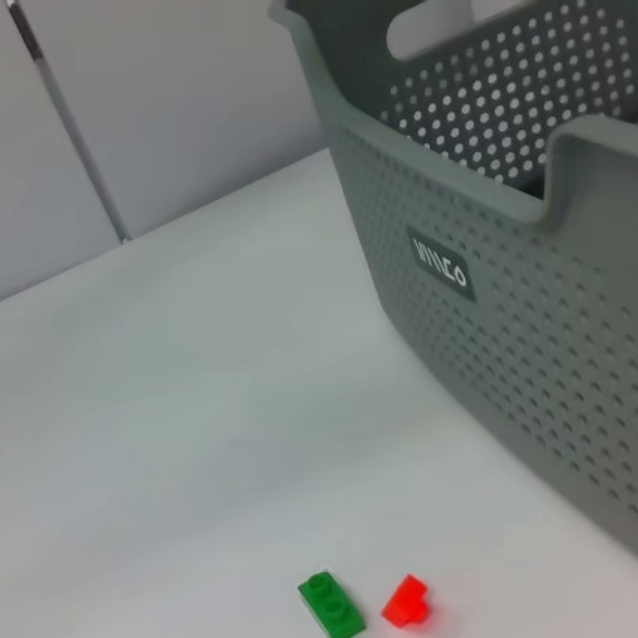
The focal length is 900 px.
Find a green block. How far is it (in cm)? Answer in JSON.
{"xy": [324, 595], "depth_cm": 38.7}
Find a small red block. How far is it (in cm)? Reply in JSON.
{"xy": [406, 610], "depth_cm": 36.4}
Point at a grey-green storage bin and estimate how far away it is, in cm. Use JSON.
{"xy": [549, 306], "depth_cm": 31.1}
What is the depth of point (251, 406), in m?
0.531
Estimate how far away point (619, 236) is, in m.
0.251
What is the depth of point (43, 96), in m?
0.715
